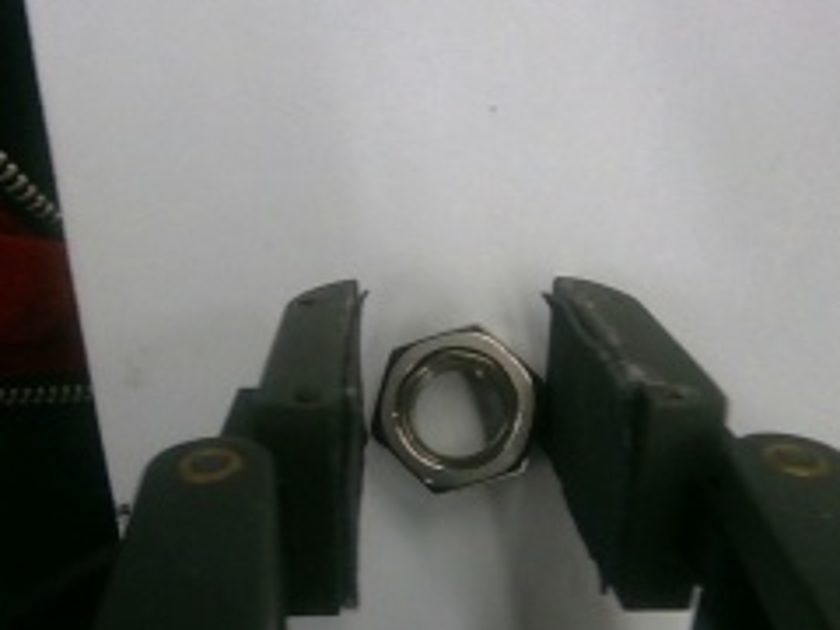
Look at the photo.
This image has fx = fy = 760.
[request] The silver nut — how wide is it in reality? (in centimetres) Digits only.
[reply] 2.1
